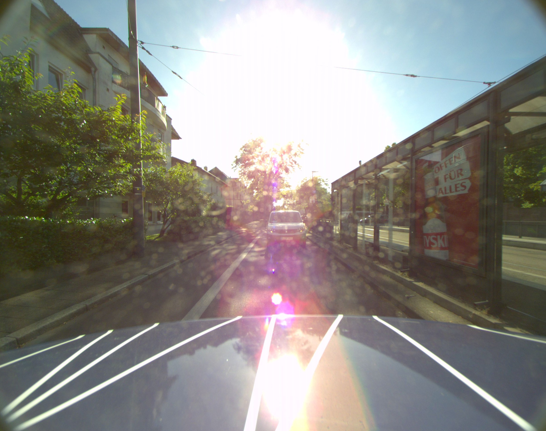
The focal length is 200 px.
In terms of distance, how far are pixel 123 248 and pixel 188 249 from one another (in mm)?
2902

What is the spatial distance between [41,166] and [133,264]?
328 centimetres

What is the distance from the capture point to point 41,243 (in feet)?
12.9

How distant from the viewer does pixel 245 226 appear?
2459 centimetres

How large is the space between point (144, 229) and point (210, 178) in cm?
2350

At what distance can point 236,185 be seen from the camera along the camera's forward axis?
46540 mm

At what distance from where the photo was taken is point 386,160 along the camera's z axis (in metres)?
4.54

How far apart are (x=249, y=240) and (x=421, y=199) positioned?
410 inches

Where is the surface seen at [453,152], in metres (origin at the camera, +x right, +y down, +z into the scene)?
(2.56, -0.88, 2.76)

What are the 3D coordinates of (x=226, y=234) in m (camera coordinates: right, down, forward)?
(-3.74, 1.54, 15.77)

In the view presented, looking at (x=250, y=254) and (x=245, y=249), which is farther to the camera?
(x=245, y=249)

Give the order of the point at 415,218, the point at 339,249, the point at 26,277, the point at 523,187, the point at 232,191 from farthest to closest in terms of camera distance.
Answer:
1. the point at 232,191
2. the point at 523,187
3. the point at 339,249
4. the point at 26,277
5. the point at 415,218

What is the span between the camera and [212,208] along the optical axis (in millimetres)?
21677

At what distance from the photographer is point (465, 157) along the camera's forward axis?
2.61 m

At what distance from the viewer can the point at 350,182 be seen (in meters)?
6.67

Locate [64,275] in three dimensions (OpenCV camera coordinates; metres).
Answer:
(-4.67, 1.35, 4.42)

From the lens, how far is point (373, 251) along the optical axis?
4.97 metres

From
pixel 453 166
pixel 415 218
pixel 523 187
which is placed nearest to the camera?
pixel 453 166

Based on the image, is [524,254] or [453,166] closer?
[453,166]

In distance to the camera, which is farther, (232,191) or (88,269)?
(232,191)

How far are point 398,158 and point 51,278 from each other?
7632 mm

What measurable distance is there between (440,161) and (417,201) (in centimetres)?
76

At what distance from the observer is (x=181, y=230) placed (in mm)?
10214
